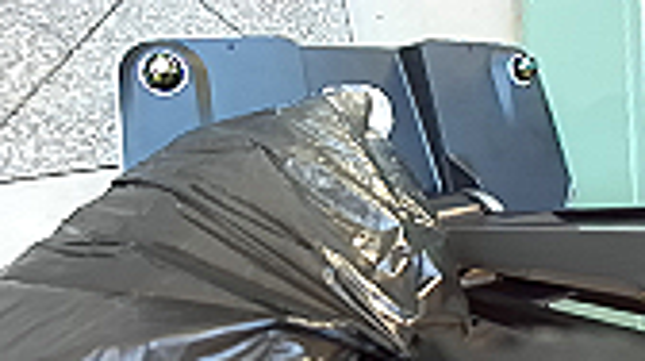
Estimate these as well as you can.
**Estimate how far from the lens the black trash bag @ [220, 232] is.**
136 millimetres

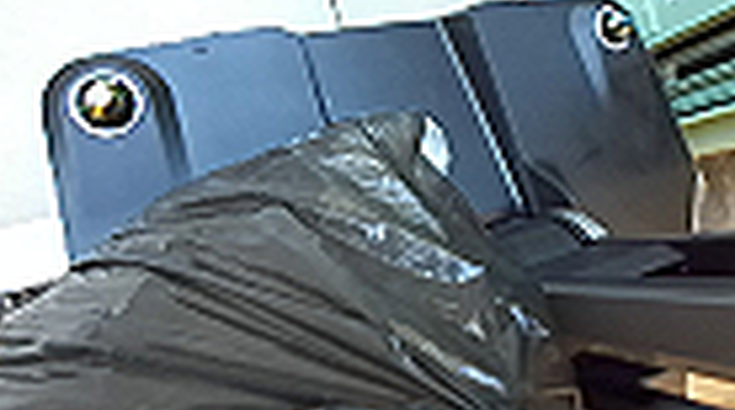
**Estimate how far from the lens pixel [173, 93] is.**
423 millimetres

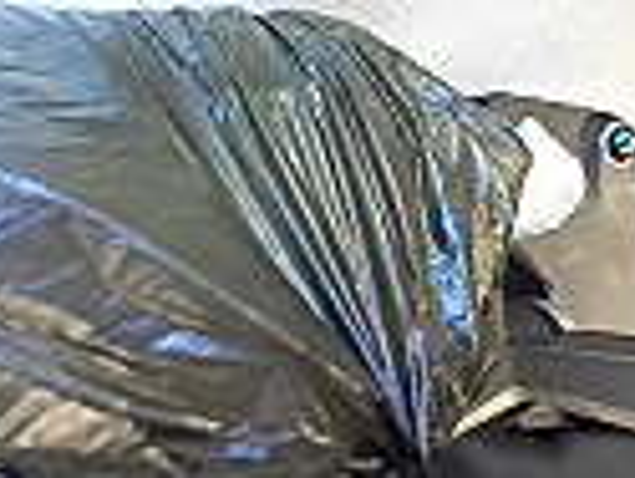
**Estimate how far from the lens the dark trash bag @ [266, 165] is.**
145 millimetres

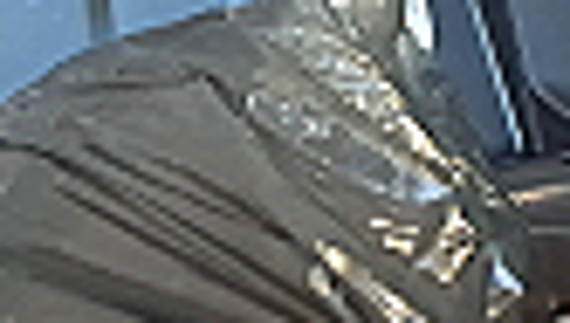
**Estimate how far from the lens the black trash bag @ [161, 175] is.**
151 millimetres

